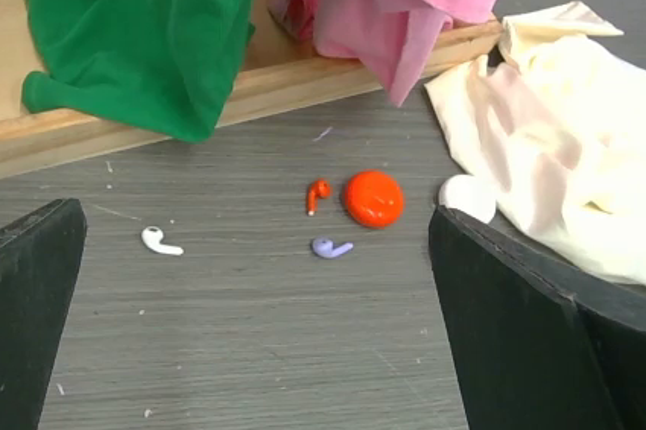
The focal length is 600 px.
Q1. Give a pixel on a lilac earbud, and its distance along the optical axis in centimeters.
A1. <332, 249>, 46.2 cm

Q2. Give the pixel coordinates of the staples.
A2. Not found.

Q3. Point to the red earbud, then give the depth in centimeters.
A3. <315, 195>, 48.6 cm

